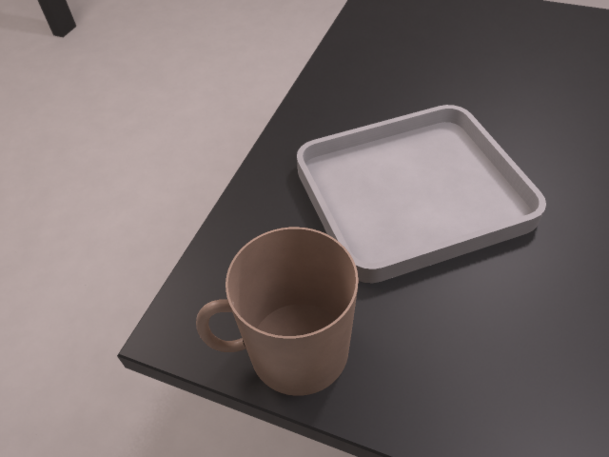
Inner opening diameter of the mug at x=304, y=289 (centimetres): 9.6 cm
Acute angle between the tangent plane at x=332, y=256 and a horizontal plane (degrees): 88 degrees
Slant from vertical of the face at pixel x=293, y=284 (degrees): 2 degrees
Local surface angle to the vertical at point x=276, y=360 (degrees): 2 degrees
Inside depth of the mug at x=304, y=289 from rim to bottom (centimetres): 11.0 cm
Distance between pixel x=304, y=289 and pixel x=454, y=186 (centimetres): 23.0 cm
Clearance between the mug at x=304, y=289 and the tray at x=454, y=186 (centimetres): 4.6 cm
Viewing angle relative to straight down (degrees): 39 degrees
